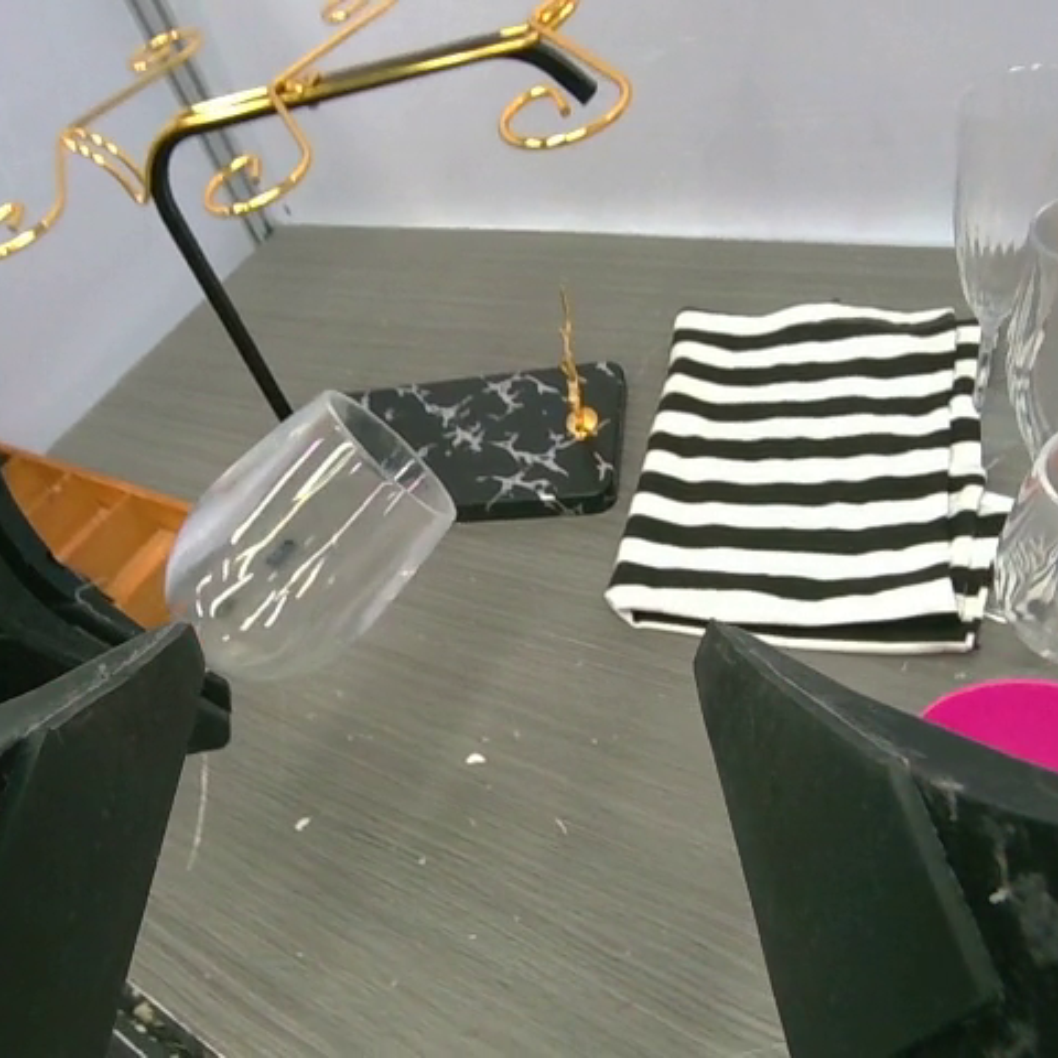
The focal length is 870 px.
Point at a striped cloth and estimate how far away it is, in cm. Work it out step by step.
Position in the image: (810, 508)
Edges: (644, 464), (985, 487)
Apparent size = √((985 − 644)² + (487 − 464)²) = 342 px
Physical size ≈ 19.7 cm
Depth = focal length × physical size ÷ apparent size = 870 × 19.7 ÷ 342 = 50.1 cm
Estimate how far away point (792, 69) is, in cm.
64.2
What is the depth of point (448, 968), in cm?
41.8
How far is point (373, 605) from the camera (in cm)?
28.1
